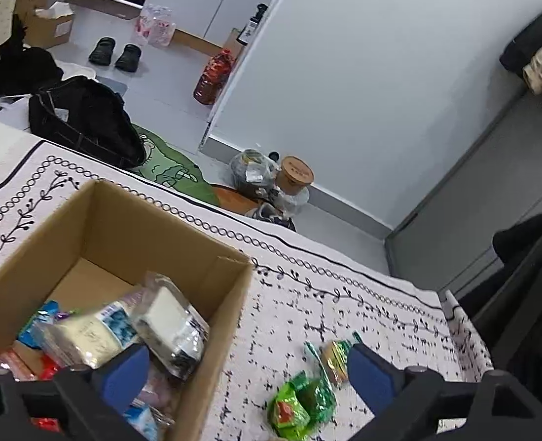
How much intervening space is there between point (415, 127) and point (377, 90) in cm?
20.8

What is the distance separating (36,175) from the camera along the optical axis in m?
0.354

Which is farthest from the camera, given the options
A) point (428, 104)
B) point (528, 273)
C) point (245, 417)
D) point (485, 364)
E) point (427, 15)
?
point (428, 104)

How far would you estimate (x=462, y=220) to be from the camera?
4.011 ft

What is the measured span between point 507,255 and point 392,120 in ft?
2.519

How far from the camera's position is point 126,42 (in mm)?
1848

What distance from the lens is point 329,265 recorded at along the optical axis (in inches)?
19.00

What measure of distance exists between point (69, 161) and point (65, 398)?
0.390 m

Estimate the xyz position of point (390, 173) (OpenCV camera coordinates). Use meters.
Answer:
(0.485, -0.199, 1.432)

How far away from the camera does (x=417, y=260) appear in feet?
4.497

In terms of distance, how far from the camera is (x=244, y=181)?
4.121ft

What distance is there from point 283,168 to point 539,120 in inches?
38.03

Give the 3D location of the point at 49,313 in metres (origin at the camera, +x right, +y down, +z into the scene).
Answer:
(-0.175, 0.069, 0.244)

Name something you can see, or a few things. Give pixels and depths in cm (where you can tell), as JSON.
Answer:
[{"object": "clear-wrapped sandwich packet", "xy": [166, 321]}, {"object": "lidded jar", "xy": [295, 174], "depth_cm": 129.1}, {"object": "open cardboard box", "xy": [104, 223], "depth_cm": 29.0}, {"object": "black bag", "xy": [85, 119], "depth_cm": 88.8}]

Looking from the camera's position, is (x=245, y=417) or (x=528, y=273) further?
(x=528, y=273)

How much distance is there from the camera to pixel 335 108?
4.241 feet

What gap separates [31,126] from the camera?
81.2cm

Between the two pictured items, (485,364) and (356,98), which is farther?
(356,98)
